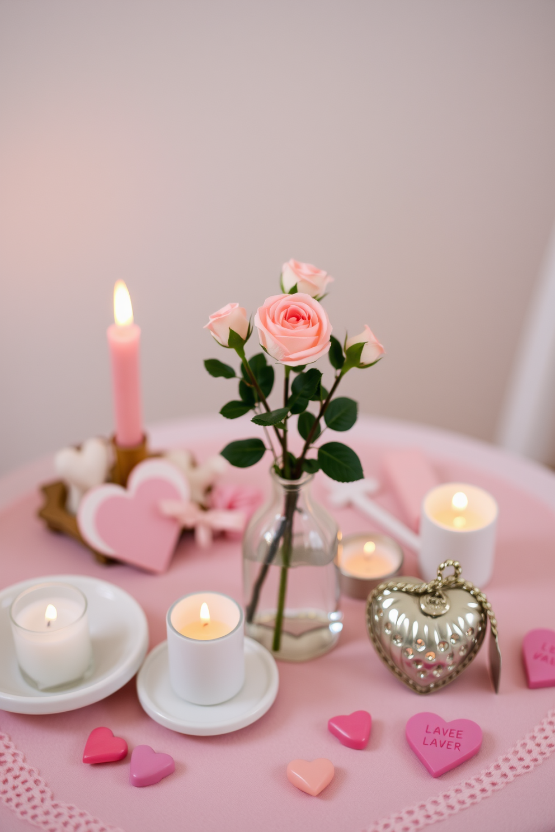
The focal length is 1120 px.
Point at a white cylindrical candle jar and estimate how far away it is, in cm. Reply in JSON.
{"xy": [206, 647], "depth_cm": 77.6}
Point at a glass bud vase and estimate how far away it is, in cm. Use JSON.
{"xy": [291, 573], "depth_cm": 85.6}
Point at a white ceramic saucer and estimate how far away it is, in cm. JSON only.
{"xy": [208, 714], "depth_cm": 79.6}
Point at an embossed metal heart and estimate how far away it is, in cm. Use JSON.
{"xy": [431, 629], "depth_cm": 81.1}
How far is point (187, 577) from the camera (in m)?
0.95
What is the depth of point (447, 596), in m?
0.83
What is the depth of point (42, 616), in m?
0.81
